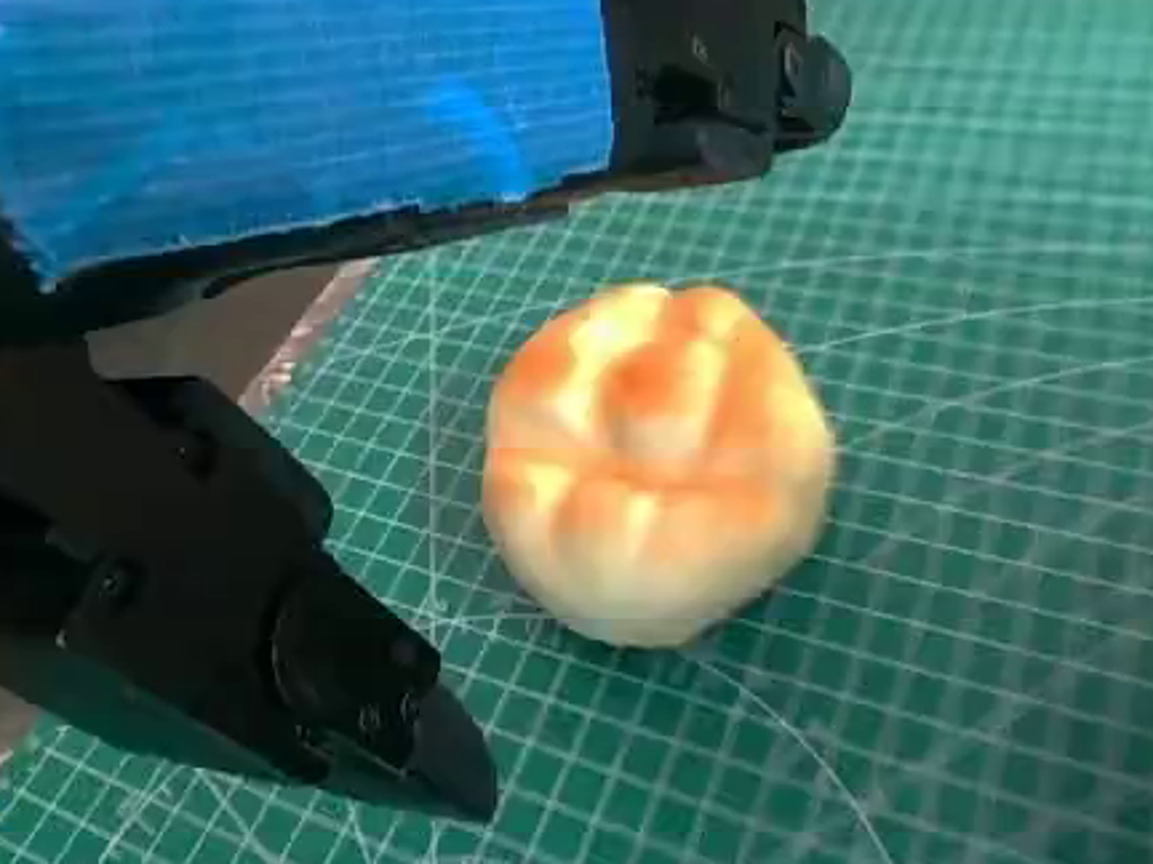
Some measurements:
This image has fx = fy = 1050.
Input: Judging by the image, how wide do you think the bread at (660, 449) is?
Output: About 7.1 centimeters
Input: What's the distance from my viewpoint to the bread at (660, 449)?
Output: About 20.1 centimeters
